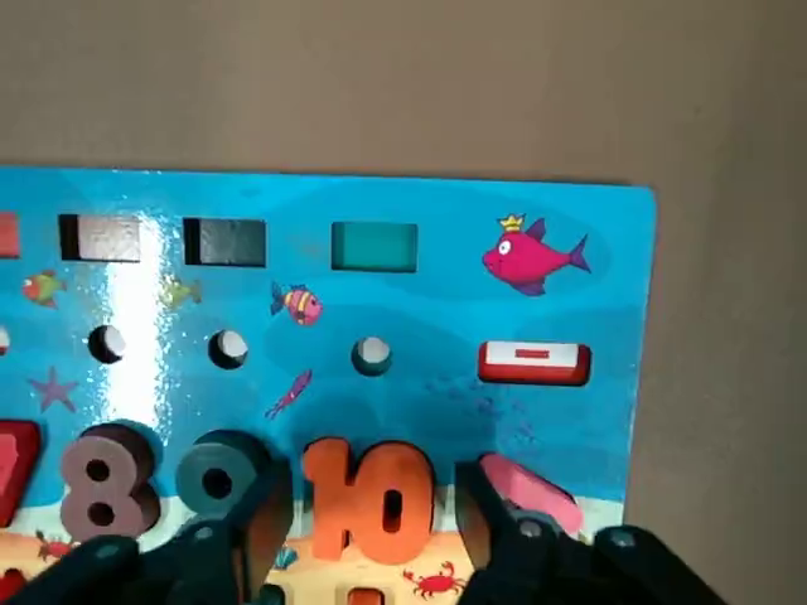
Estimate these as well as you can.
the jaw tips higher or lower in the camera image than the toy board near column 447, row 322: lower
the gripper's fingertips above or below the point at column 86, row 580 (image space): above
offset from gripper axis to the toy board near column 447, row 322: right 2.1 cm; up 5.0 cm
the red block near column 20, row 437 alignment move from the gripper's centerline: left 11.3 cm; up 1.2 cm
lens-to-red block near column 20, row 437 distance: 15.4 cm
